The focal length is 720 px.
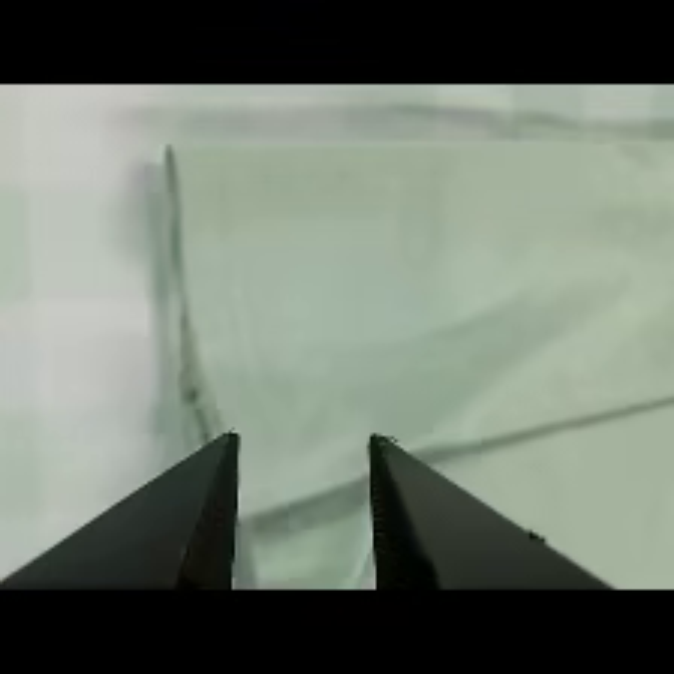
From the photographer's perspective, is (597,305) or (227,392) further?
(597,305)

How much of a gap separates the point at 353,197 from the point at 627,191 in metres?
0.14

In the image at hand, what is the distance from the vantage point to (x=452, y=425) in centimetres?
31.5

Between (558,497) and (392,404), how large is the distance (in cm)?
10.5

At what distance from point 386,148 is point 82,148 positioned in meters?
0.12

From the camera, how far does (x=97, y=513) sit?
26.1 centimetres

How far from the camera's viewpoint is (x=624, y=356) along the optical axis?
1.141ft

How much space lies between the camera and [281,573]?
0.29m

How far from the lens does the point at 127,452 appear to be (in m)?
0.26

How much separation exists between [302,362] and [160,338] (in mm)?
56

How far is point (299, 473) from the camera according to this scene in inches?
11.40

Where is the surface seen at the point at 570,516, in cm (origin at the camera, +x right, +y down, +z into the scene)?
(12.4, 8.1, 34.9)

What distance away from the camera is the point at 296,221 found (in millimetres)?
276

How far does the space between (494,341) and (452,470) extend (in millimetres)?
60

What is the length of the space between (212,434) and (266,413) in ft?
0.07

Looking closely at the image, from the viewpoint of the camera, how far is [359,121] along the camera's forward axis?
0.28 m

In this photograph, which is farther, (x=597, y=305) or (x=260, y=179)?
(x=597, y=305)

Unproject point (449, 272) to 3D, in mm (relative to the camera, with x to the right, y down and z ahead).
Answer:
(57, -32, 304)

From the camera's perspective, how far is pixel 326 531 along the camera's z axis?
298mm

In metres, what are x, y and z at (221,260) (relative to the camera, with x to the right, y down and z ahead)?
(-0.034, -0.033, 0.266)

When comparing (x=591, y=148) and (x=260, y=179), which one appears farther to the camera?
(x=591, y=148)
